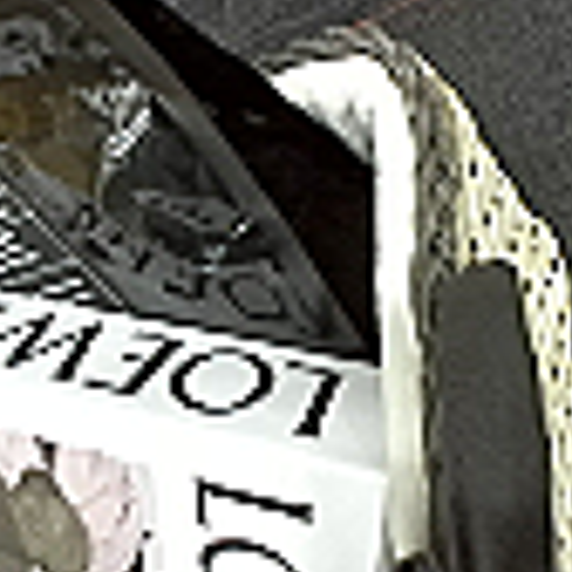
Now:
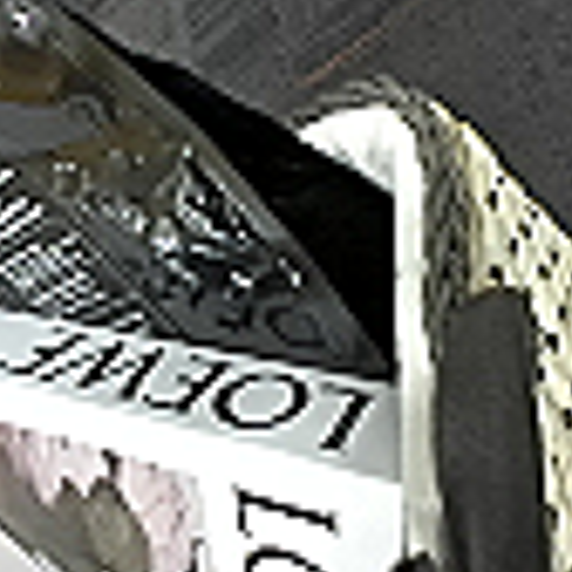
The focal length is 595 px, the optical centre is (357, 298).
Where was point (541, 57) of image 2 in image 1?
out of view
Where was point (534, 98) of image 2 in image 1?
[555, 149]
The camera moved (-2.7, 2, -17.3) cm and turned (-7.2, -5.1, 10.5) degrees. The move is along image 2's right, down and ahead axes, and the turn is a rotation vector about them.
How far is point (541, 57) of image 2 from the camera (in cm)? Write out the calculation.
Same point in image 1: out of view, so can't triangulate
Depth by eye ≈ 45.5 cm
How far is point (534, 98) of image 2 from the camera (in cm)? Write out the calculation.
Same point in image 1: (555, 149)
Lens distortion: small
Corrected for the turn = (555, 149) rotated by (7.2, 5.1, -10.5) degrees = (586, 18)
Disparity in y = 18 − 98 = -80 px
Pixels from centre = 18 − 298 = -280 px
Depth = (focal length × move down − pixels from centre × move ahead) ÷ disparity = (595 × 2 − (-280) × (-17.3)) ÷ (-80) = (1190 − 4844) ÷ (-80) = -3654 ÷ (-80) = 45.7 cm
